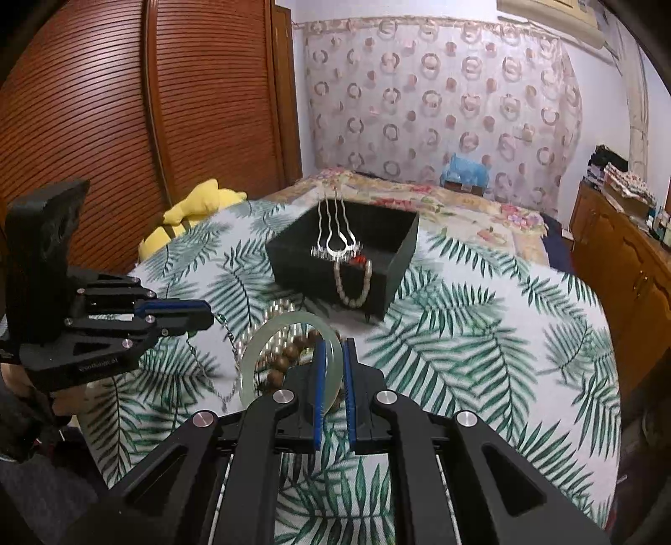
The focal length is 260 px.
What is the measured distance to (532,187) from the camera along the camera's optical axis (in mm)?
1441

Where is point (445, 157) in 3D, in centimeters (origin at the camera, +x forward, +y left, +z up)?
(173.9, -88.1, 99.1)

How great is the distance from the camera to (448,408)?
16.4 cm

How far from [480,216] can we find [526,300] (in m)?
1.006

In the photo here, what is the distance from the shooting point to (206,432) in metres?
0.059

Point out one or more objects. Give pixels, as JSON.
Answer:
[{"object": "pale green jade bangle", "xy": [269, 336]}, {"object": "bead strand", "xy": [355, 289]}, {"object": "slatted wooden wardrobe", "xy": [126, 105]}]

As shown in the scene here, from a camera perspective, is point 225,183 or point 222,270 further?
point 225,183

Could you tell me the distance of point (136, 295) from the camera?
0.153m

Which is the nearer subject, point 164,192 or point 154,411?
point 154,411

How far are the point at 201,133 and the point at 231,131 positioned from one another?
0.579 ft

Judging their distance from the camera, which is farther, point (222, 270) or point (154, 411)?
point (222, 270)

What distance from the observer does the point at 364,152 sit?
2.022 metres

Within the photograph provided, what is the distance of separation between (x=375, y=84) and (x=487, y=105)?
0.895m

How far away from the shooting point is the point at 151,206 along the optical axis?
80.5cm

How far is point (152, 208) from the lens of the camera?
0.812 m

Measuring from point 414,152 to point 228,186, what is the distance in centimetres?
148.6

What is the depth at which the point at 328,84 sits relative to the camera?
1.754m

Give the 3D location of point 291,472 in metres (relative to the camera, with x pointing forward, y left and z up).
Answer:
(0.139, 0.029, -0.128)
